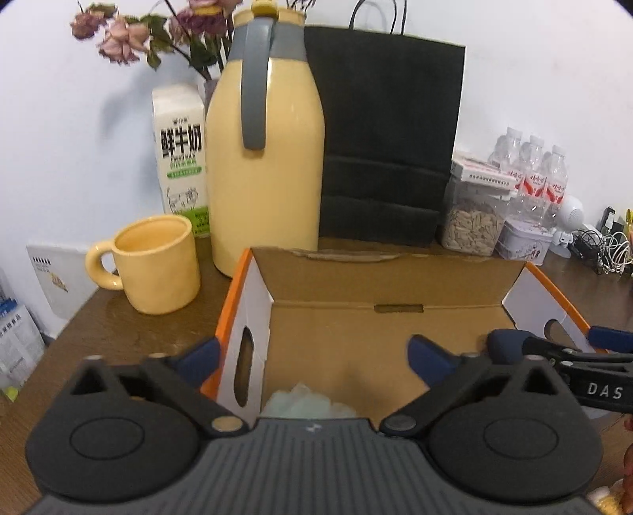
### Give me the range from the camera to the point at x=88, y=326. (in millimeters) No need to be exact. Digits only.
252

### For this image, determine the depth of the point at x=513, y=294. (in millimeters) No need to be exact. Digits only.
306

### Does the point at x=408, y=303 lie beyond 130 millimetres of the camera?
yep

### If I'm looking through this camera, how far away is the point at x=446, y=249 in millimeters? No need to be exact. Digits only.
453

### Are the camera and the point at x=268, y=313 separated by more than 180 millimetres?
yep

